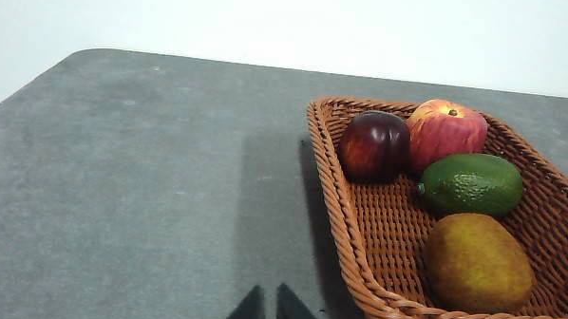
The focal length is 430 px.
Tell me which way, left or right, the TCP should go for the green fruit at (461,183).
Answer:
Right
Sideways move to line up with the red fruit at (374,141), please.
Answer:
88 mm to the right
Compute the lateral displacement of the wicker basket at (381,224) from the center of the fingertips.
Answer:
88 mm to the right
Measured only along the gripper's pointing direction, how far away from the fingertips is the green fruit at (461,183)?
Answer:
212 mm
